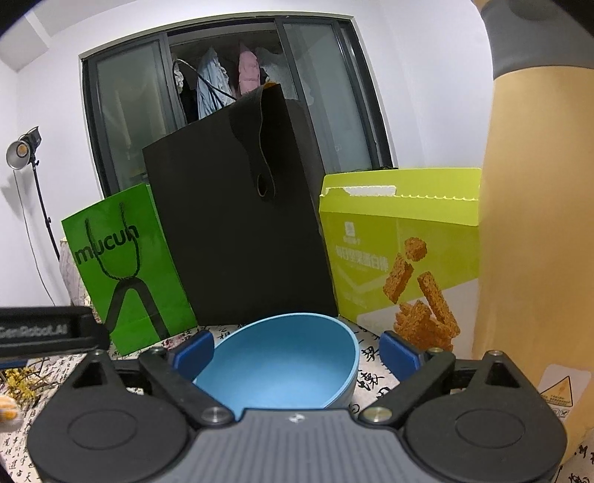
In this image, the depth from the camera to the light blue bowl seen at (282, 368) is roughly 30.3 centimeters.
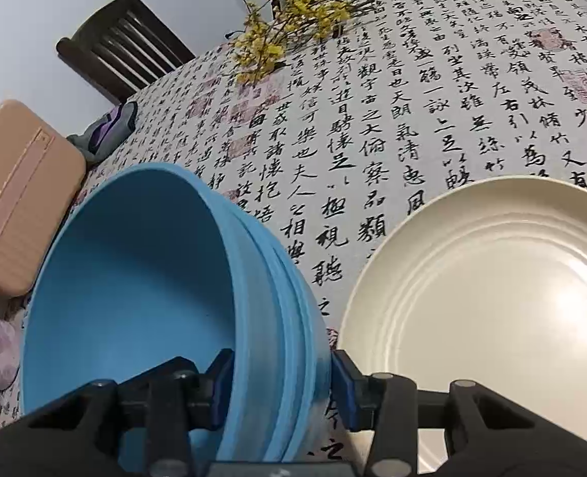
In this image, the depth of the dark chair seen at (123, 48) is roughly 99.0 centimeters.
